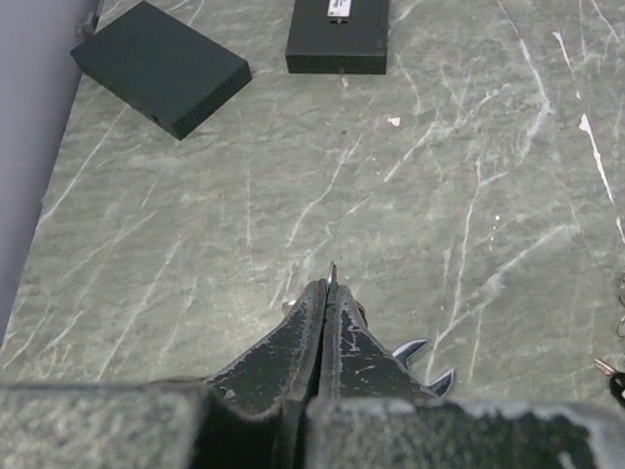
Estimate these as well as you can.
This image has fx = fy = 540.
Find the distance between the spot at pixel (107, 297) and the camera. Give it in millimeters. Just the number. 449
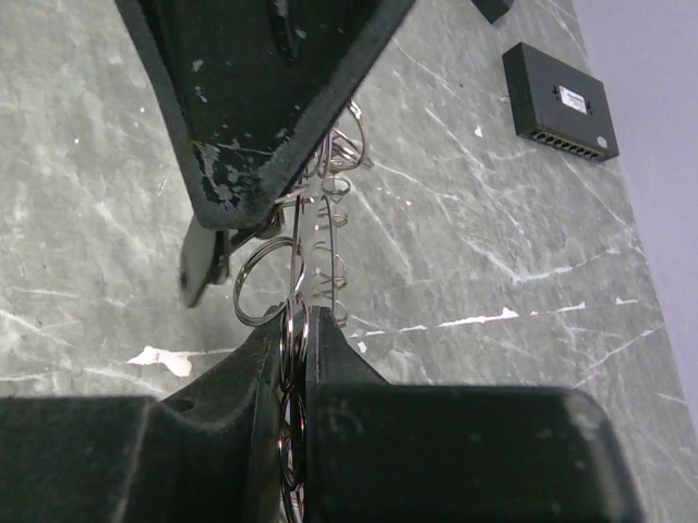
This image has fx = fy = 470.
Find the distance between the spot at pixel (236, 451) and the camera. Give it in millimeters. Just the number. 47
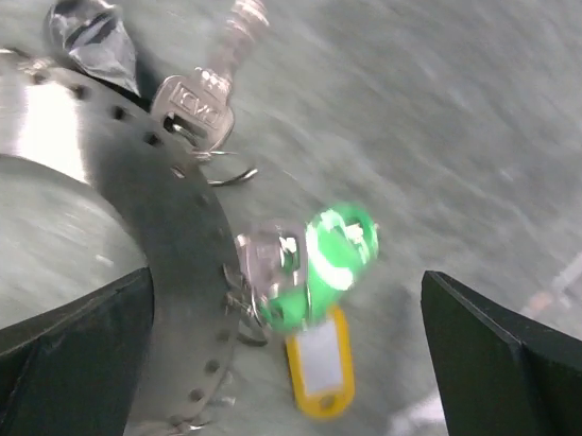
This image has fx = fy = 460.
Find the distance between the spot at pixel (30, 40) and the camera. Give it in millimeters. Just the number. 139
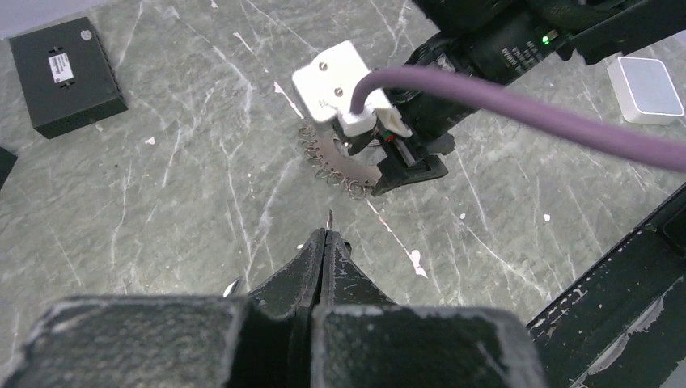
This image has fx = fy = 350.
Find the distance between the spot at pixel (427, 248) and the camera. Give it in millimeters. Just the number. 402
